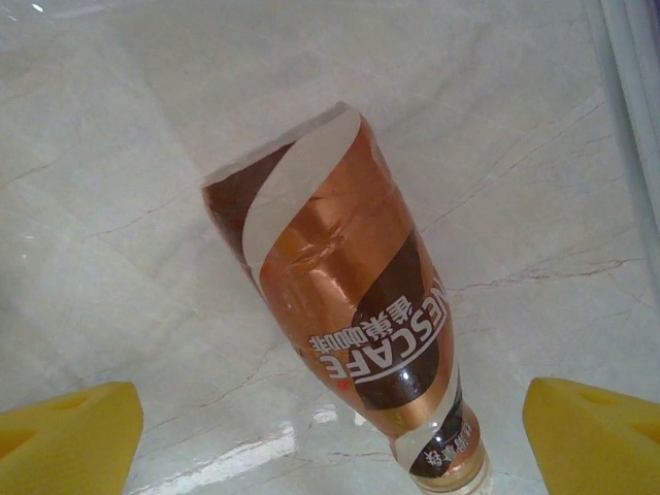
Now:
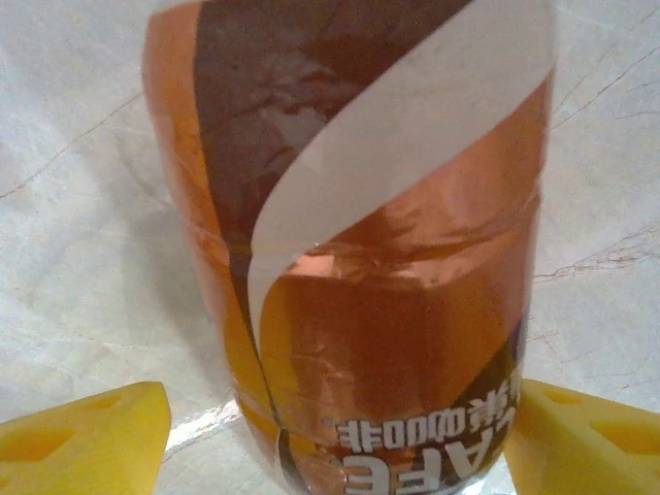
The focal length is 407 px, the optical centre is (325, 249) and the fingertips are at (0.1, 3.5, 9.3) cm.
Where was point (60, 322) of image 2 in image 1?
[169, 291]
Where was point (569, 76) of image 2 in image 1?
[491, 157]
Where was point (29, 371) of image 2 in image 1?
[145, 322]
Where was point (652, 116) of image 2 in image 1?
[547, 182]
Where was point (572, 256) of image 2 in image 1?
[503, 272]
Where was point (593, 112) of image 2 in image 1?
[508, 179]
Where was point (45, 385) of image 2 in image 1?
[153, 333]
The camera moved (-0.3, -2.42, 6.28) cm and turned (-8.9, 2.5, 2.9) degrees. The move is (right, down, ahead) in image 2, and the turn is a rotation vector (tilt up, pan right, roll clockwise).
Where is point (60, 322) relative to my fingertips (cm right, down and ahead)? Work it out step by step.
Match in image 1: (169, 291)
Lens distortion: small
Without the rotation = (169, 291) rotated by (8.9, -2.5, -2.9) degrees = (150, 236)
Disparity in x = 150 − 60 = 90 px
Pixels from centre = 150 − 325 = -175 px
Depth = (focal length × move right − pixels from centre × move ahead) / disparity = (407 × (-0.3) − (-175) × 6.28) / 90 = (-122.1 − (-1099)) / 90 = 976.9 / 90 = 10.9 cm
Right of the camera = (x − centre x) × depth / focal length = (60 − 325) × 10.9 / 407 = -7.1 cm
Down from the camera = (y − centre y) × depth / focal length = (322 − 249) × 10.9 / 407 = 2.0 cm
Offset = (right, down, depth) − fingertips = (-7.1, 2.0, 10.9) − (0.1, 3.5, 9.3) = (-7.2, -1.5, 1.6) cm
Is that point where the fingertips would close? no
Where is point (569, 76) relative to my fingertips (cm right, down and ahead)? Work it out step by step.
Match in image 1: (491, 157)
Lens distortion: small
Without the rotation = (491, 157) rotated by (8.9, -2.5, -2.9) degrees = (472, 81)
Disparity in x = 472 − 569 = -97 px
Pixels from centre = 472 − 325 = 147 px
Depth = (focal length × move right − pixels from centre × move ahead) / disparity = (407 × (-0.3) − 147 × 6.28) / (-97) = (-122.1 − 923.16) / (-97) = -1045.26 / (-97) = 10.8 cm
Right of the camera = (x − centre x) × depth / focal length = (569 − 325) × 10.8 / 407 = 6.5 cm
Down from the camera = (y − centre y) × depth / focal length = (76 − 249) × 10.8 / 407 = -4.6 cm
Offset = (right, down, depth) − fingertips = (6.5, -4.6, 10.8) − (0.1, 3.5, 9.3) = (6.4, -8.1, 1.5) cm
Is that point where the fingertips would close? no
